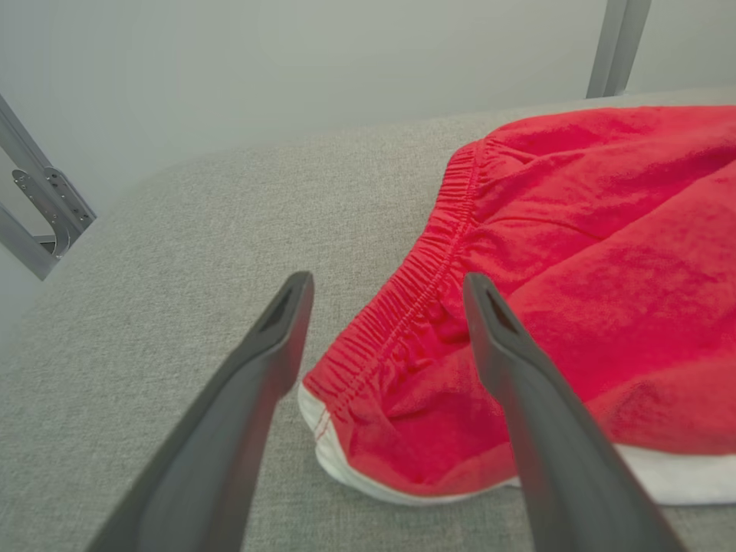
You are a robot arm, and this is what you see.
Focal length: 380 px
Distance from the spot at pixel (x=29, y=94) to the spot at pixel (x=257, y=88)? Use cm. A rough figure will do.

35 cm

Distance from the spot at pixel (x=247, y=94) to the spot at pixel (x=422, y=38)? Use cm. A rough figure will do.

28 cm

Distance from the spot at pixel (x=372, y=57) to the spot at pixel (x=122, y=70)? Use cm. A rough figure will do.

37 cm

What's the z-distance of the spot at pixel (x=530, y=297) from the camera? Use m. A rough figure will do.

0.13 m

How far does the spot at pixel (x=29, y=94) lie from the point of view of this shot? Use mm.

561 mm

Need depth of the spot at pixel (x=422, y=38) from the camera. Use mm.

534 mm

